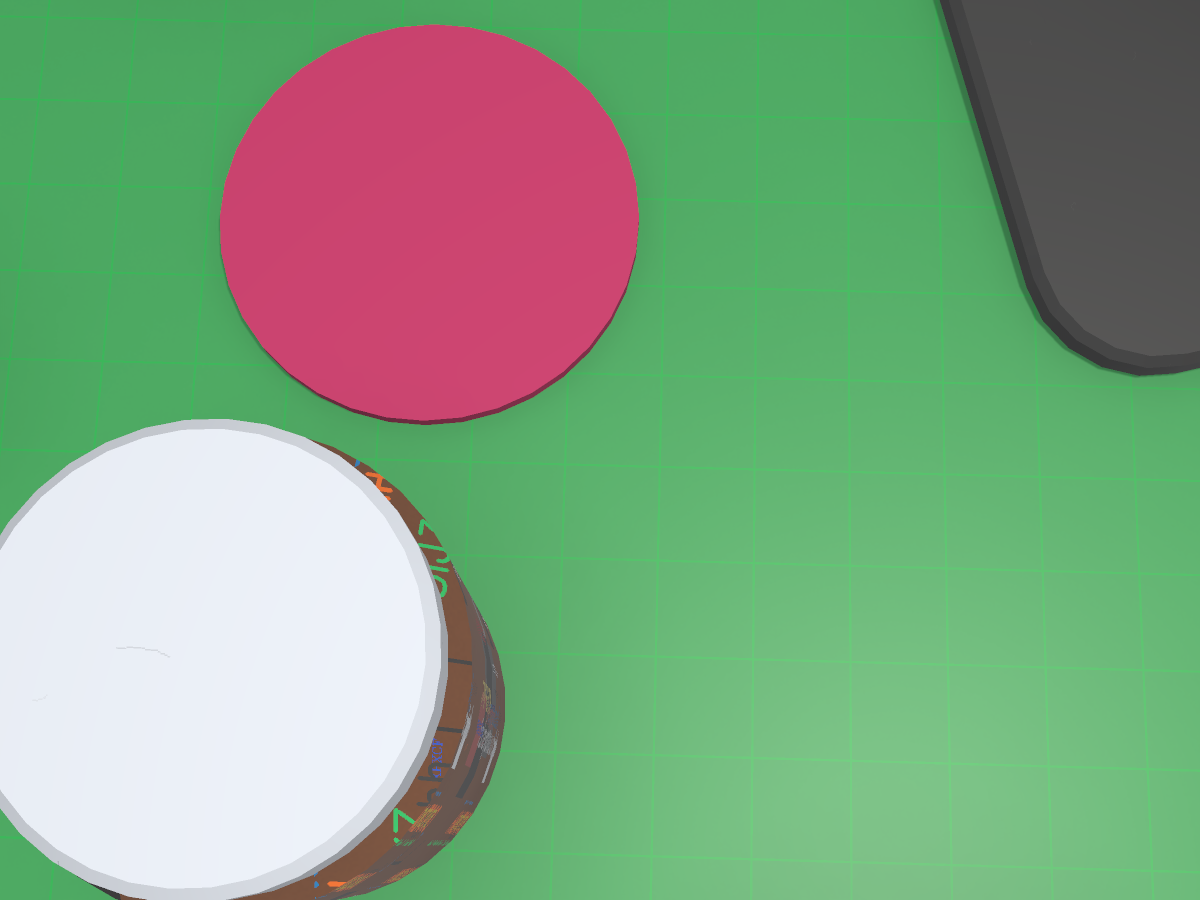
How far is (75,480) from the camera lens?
0.247 metres

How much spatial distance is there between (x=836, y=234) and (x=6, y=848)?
214 millimetres

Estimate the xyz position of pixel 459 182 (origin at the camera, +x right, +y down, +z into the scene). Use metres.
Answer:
(-0.030, -0.058, 0.369)

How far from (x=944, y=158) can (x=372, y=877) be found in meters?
0.199

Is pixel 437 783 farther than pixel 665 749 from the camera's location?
No

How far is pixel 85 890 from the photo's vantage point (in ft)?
1.115

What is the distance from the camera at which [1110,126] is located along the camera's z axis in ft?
1.195

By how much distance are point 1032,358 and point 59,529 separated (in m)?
0.209

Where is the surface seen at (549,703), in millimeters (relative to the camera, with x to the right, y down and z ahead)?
(-10, 52, 347)

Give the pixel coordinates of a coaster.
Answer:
[429,224]

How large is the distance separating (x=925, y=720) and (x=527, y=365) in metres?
0.110

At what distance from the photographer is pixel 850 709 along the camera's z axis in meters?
0.347

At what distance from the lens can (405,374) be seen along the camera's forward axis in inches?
14.14

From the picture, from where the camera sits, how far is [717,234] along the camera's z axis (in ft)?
1.214

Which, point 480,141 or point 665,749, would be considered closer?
point 665,749

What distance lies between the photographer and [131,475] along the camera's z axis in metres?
0.247

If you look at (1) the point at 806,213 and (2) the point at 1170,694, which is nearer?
(2) the point at 1170,694

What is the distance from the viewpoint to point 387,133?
0.371 metres
